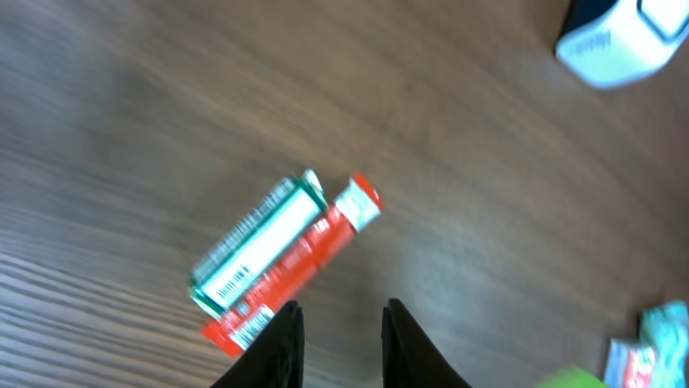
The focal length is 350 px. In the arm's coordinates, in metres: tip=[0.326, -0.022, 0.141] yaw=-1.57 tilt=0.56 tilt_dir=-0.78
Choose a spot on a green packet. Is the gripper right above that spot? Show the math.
Green packet: at (240, 258)
Going straight down, the gripper lands at: (259, 236)
Offset right in the picture ~ -0.012 m
Offset up in the picture ~ -0.012 m
Picture right, in the arm's axes = (cos(yaw), sin(yaw)) = (cos(-1.57), sin(-1.57)) = (0.001, -1.000)
Picture up, in the arm's axes = (-sin(yaw), cos(yaw)) = (1.000, 0.001)
Move = offset right * picture right + offset up * picture up = -0.012 * (0.001, -1.000) + (-0.012) * (1.000, 0.001) = (-0.012, 0.012) m
Goal = tip + move = (0.326, -0.022) + (-0.012, 0.012) = (0.314, -0.010) m
Length of the move = sqrt((-0.012)**2 + 0.012**2) = 0.017 m
Lined up (within 0.02 m)? 0.017 < 0.02, so yes
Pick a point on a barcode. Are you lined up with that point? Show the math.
Barcode: at (240, 334)
Going straight down, the gripper lands at: (259, 236)
Offset right in the picture ~ -0.009 m
Offset up in the picture ~ -0.072 m
Picture right, in the arm's axes = (cos(yaw), sin(yaw)) = (cos(-1.57), sin(-1.57)) = (0.001, -1.000)
Picture up, in the arm's axes = (-sin(yaw), cos(yaw)) = (1.000, 0.001)
Move = offset right * picture right + offset up * picture up = -0.009 * (0.001, -1.000) + (-0.072) * (1.000, 0.001) = (-0.072, 0.009) m
Goal = tip + move = (0.326, -0.022) + (-0.072, 0.009) = (0.254, -0.013) m
Length of the move = sqrt((-0.072)**2 + 0.009**2) = 0.073 m
Lined up (within 0.02 m)? 0.073 >= 0.02, so no
